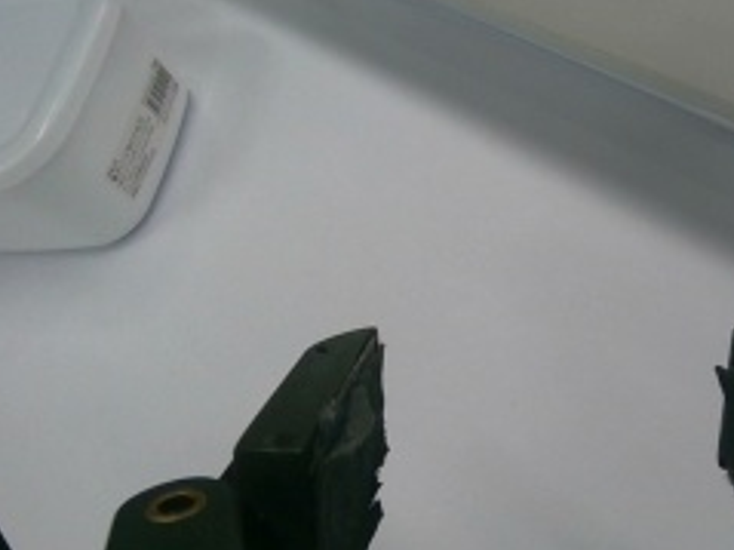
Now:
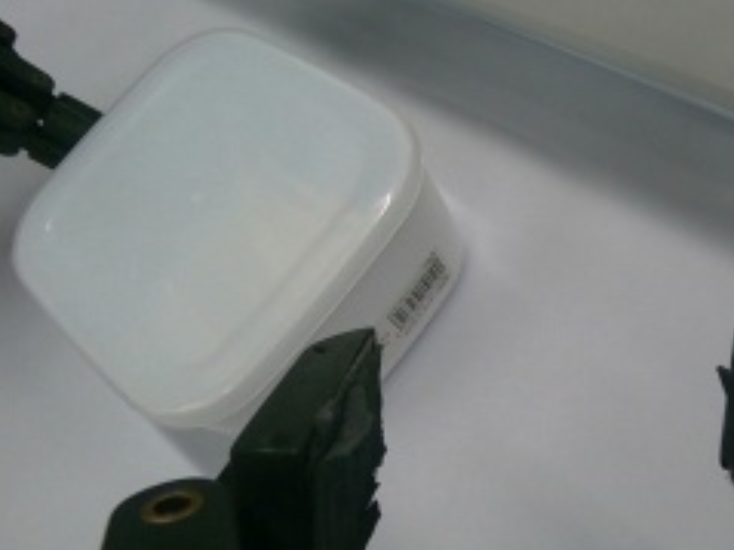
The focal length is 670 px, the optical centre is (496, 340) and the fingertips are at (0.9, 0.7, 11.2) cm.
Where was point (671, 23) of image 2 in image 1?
[694, 41]
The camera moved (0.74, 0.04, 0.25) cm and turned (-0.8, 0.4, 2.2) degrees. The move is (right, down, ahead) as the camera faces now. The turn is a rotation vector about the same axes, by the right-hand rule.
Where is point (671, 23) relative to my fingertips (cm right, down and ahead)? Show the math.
Match in image 1: (694, 41)
Lens distortion: small
With the camera's turn undone = (694, 41) rotated by (0.8, -0.4, -2.2) degrees = (678, 23)
Parallax in x = 678 - 671 = 7 px, too small to triangulate
Depth ≈ 24.3 cm
Right of the camera = (x - centre x) * depth / focal length = (671 - 496) * 24.3 / 670 = 6.3 cm
Down from the camera = (y - centre y) * depth / focal length = (23 - 340) * 24.3 / 670 = -11.5 cm
Offset = (right, down, depth) - fingertips = (6.3, -11.5, 24.3) - (0.9, 0.7, 11.2) = (5.4, -12.2, 13.1) cm
Between the fingers? no
